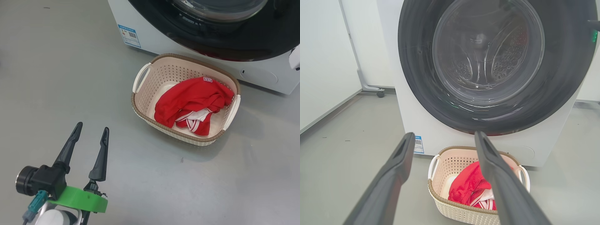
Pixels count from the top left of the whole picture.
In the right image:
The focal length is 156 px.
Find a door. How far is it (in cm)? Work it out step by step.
Pixel: (563, 77)
Edges: (402, 67), (588, 67)
Span in the image = 588 - 402 = 186 px
Actual span ~ 45.8 cm
Depth = focal length * actual span / span in the image = 156 * 45.8 / 186 = 38.4 cm
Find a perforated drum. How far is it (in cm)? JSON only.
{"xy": [504, 62], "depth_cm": 45.6}
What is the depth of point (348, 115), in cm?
101.4
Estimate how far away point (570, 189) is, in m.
0.541
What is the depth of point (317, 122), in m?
0.961
